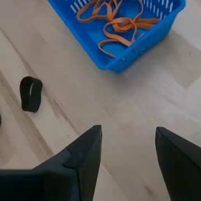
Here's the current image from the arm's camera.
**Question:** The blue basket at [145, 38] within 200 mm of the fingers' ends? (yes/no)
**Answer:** yes

